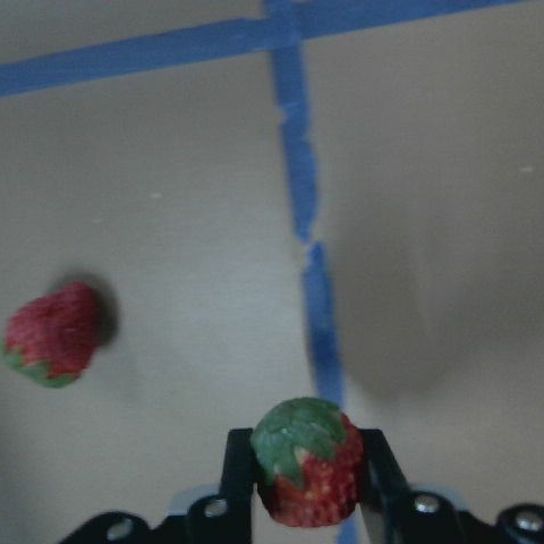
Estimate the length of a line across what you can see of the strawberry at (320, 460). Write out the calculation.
Actual span ≈ 2.6 cm
Edges: (260, 469), (362, 454)
Span in pixels = sqrt((362 - 260)^2 + (469 - 454)^2) = 103 px
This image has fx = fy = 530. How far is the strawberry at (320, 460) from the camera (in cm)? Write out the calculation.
Depth = focal length * actual span / span in pixels = 530 * 2.6 / 103 = 13.4 cm
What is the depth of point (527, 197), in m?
0.145
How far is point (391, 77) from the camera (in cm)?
14.5
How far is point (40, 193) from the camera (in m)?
0.185
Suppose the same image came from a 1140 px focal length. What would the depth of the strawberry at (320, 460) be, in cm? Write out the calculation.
Depth = focal length * actual span / span in pixels = 1140 * 2.6 / 103 = 28.8 cm
